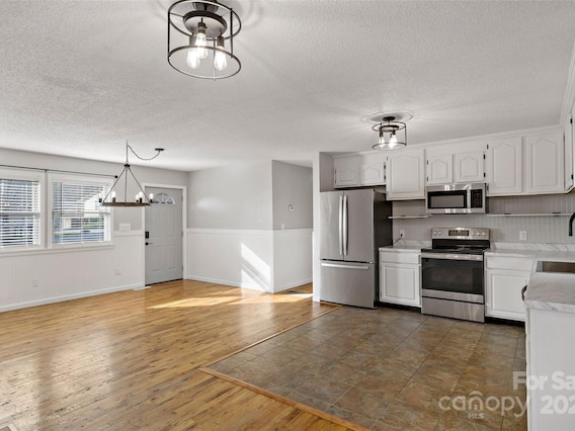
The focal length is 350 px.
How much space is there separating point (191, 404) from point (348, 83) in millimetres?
2660

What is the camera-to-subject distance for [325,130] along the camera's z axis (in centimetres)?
420

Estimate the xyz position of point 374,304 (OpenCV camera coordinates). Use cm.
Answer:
(124, 127, 505)

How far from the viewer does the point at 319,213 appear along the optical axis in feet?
18.2

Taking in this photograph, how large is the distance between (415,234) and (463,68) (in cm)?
316

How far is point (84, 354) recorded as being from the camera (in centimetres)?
350

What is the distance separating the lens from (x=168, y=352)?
351 cm

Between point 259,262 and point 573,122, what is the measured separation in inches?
192

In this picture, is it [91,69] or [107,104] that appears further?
[107,104]

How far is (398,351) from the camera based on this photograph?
3433 millimetres

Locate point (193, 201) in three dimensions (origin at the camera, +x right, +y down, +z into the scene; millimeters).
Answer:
(-2031, -298, 7732)

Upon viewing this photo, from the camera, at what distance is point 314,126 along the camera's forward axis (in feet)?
13.3

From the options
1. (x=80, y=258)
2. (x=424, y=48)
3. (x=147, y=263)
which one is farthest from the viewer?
(x=147, y=263)

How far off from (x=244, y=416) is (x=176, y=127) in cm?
310

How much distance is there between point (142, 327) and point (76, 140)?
2576 millimetres

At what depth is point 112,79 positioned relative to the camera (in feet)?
8.91

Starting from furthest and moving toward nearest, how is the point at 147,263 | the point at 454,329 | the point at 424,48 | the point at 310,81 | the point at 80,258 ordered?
the point at 147,263
the point at 80,258
the point at 454,329
the point at 310,81
the point at 424,48

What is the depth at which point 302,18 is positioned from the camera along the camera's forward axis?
74.1 inches

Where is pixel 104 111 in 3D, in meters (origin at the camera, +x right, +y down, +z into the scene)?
(-1.79, -1.02, 3.50)

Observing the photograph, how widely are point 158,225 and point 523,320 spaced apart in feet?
20.9

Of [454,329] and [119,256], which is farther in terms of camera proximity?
[119,256]

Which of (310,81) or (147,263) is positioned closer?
(310,81)

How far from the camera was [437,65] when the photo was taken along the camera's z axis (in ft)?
8.06
